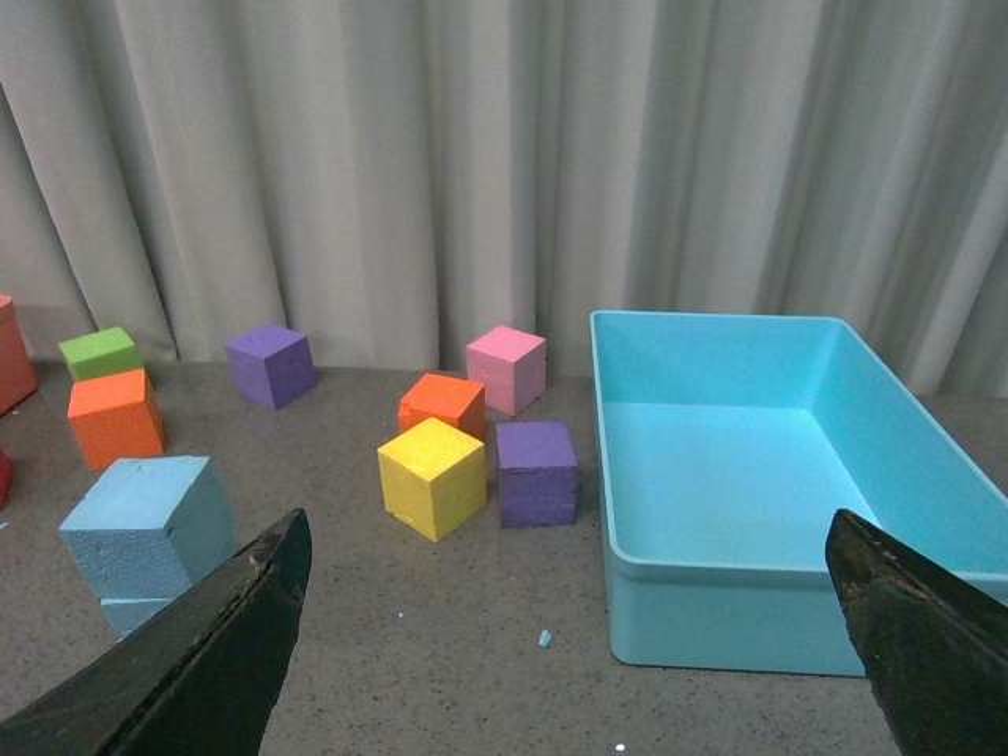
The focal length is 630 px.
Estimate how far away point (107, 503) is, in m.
0.35
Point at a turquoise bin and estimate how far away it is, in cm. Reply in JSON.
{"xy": [747, 426], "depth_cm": 61.1}
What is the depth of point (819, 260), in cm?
67.7
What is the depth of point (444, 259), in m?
0.69
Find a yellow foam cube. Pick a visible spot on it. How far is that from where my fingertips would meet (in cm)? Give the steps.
Where the fingertips would meet: pixel (554, 526), depth ~ 10.0 cm
Yellow foam cube: pixel (432, 468), depth ~ 45.4 cm
Forward = object depth - fingertip depth = 45.4 - 10.0 = 35.4 cm
Right of the fingertips ~ -6.0 cm
Down from the fingertips ~ 3.7 cm
Straight-line distance = sqrt(forward**2 + right**2 + down**2) = sqrt(35.4**2 + (-6.0)**2 + 3.7**2) = 36.1 cm
